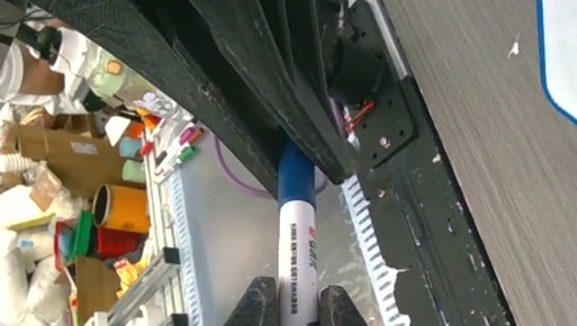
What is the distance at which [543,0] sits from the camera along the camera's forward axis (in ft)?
1.225

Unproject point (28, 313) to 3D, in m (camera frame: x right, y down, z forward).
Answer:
(-1.368, 0.794, 2.959)

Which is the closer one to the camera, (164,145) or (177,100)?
(177,100)

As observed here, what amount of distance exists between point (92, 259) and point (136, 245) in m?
0.232

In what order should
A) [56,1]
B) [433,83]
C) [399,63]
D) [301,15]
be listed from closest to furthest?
[56,1], [301,15], [433,83], [399,63]

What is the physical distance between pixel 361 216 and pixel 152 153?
596 millimetres

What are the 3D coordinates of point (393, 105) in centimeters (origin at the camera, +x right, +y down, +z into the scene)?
(10.8, -5.8, 58.8)

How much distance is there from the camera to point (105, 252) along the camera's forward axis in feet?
9.685

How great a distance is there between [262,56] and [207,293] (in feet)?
2.361

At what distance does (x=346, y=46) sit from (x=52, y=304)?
285.8cm

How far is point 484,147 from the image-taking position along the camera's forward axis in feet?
1.635

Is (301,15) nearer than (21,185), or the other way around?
(301,15)

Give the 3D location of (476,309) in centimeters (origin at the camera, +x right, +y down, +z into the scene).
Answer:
(16.2, 12.5, 46.8)

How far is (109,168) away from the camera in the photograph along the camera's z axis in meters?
3.112

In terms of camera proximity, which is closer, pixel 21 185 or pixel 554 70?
pixel 554 70

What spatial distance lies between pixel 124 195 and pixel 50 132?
569 mm

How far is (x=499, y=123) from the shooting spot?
1.612 ft

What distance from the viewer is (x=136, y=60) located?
157mm

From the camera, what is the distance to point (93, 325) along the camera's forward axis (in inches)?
41.46

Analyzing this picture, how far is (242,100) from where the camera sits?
0.551ft

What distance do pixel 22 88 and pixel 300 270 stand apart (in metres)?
1.774

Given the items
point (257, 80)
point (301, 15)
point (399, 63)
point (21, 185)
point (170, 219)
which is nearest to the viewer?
point (257, 80)

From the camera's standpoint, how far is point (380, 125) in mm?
600
